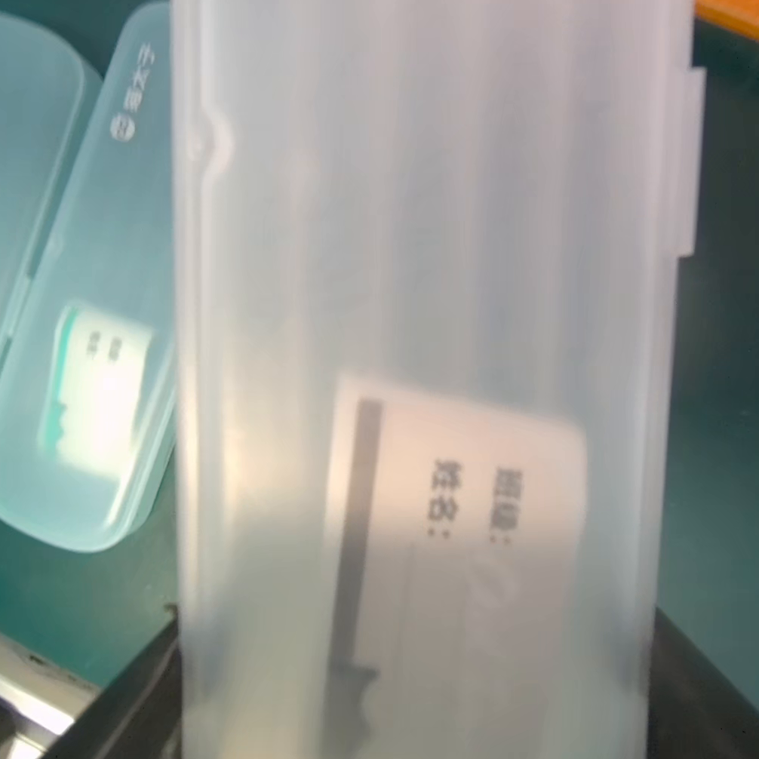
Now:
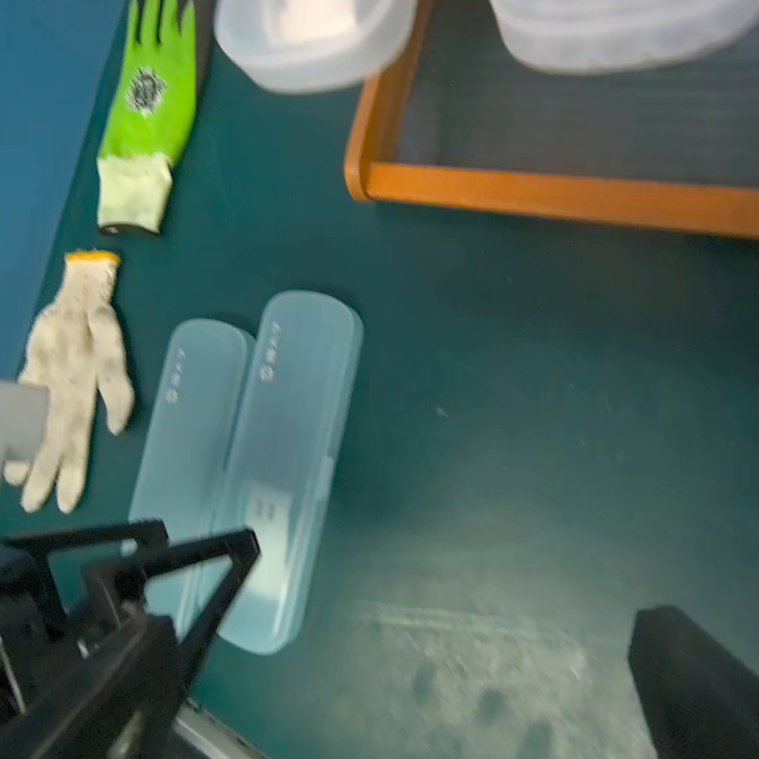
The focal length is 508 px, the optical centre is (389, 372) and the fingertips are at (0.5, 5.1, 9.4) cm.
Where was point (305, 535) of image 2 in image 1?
[172, 387]
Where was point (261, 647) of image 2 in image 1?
[82, 542]
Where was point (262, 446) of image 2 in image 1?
[104, 244]
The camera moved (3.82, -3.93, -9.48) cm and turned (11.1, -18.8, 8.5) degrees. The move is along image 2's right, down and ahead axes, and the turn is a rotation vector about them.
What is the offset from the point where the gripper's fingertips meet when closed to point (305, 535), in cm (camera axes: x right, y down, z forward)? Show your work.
Match in image 1: (172, 387)
Lens distortion: small
With the camera's turn undone = (172, 387) rotated by (-11.1, 18.8, -8.5) degrees = (358, 501)
Disparity in x = 358 - 305 = 53 px
Pixels from centre = 358 - 389 = -31 px
Depth = (focal length * move right - pixels from centre * move ahead) / disparity = (508 * 3.82 - (-31) * (-9.48)) / 53 = (1940.56 - 293.88) / 53 = 1646.68 / 53 = 31.1 cm
Right of the camera: about -5.1 cm
Down from the camera: about 9.3 cm
Offset = (right, down, depth) - fingertips = (-5.1, 9.3, 31.1) - (0.5, 5.1, 9.4) = (-5.6, 4.2, 21.7) cm
Is that point where the fingertips would close? no
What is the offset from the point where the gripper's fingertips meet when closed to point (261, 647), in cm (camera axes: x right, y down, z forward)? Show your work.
Match in image 1: (82, 542)
Lens distortion: small
With the camera's turn undone = (82, 542) rotated by (-11.1, 18.8, -8.5) degrees = (294, 662)
Disparity in x = 294 - 261 = 33 px
Pixels from centre = 294 - 389 = -95 px
Depth = (focal length * move right - pixels from centre * move ahead) / disparity = (508 * 3.82 - (-95) * (-9.48)) / 33 = (1940.56 - 900.6) / 33 = 1039.96 / 33 = 31.5 cm
Right of the camera: about -7.9 cm
Down from the camera: about 16.0 cm
Offset = (right, down, depth) - fingertips = (-7.9, 16.0, 31.5) - (0.5, 5.1, 9.4) = (-8.4, 10.9, 22.1) cm
Is that point where the fingertips would close? no
